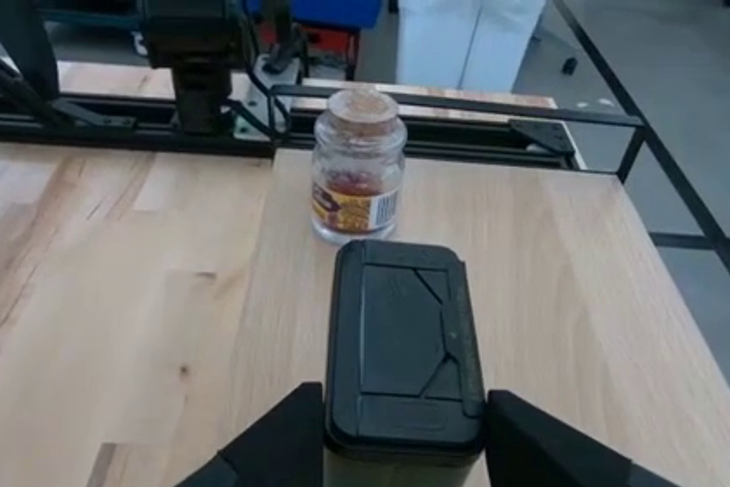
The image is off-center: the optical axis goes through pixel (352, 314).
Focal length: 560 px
What are the coordinates, in centimetres, of the cork-topped jar in a camera-centered frame with axes x forward, y right, z up?

(22.9, 0.1, 7.6)

